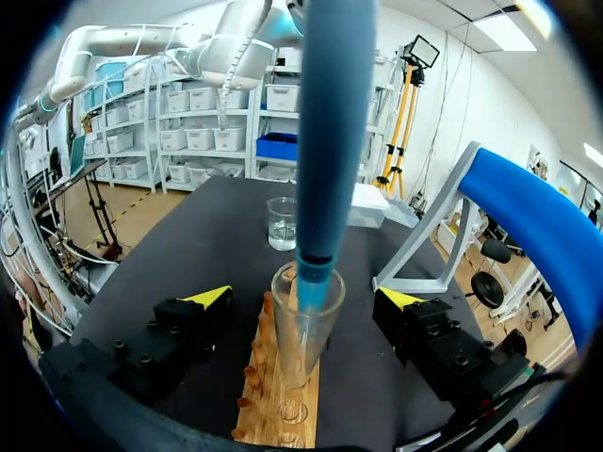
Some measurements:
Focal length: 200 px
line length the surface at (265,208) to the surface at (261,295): 0.9 feet
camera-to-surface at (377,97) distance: 5.5 feet
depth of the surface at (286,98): 4.6 feet
